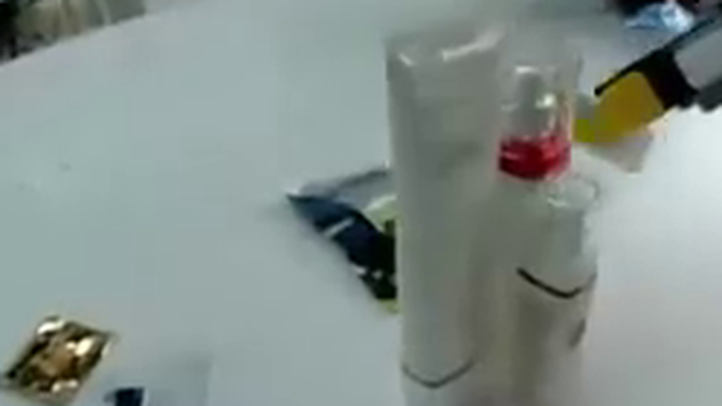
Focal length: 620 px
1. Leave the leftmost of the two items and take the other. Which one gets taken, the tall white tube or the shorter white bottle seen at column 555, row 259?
The shorter white bottle.
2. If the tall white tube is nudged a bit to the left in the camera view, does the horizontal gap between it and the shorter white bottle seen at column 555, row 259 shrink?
No.
